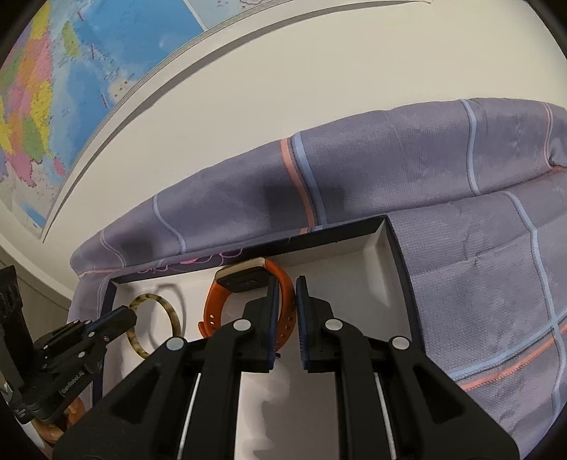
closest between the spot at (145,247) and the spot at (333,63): The spot at (333,63)
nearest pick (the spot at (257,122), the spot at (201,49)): The spot at (201,49)
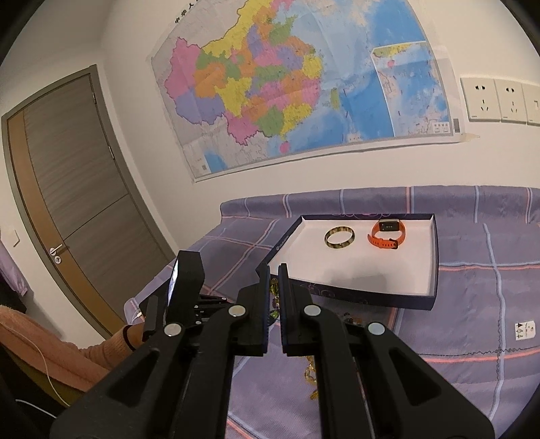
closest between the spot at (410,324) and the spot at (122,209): The spot at (410,324)
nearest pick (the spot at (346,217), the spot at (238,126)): The spot at (346,217)
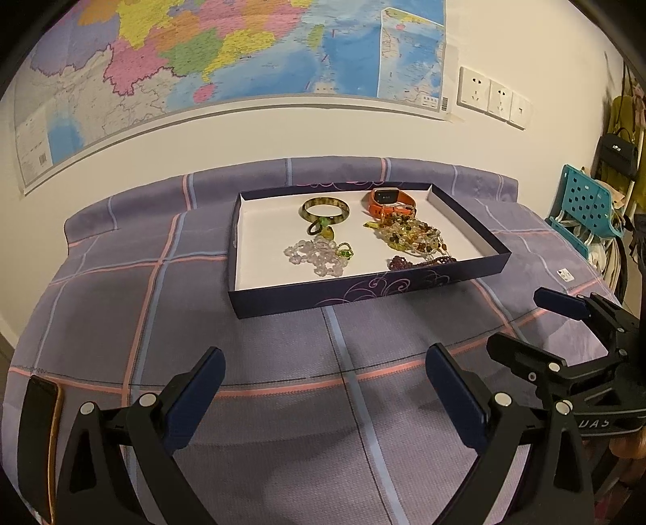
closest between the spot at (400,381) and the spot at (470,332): The spot at (400,381)
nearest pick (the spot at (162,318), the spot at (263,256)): The spot at (162,318)
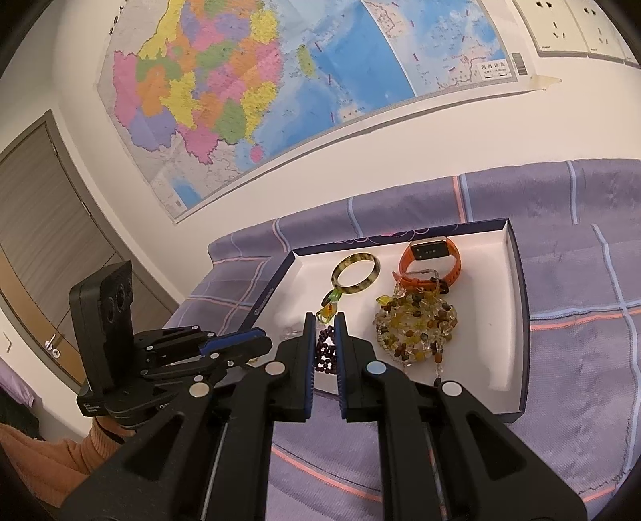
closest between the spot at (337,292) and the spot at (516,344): The spot at (516,344)
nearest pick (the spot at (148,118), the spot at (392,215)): The spot at (392,215)
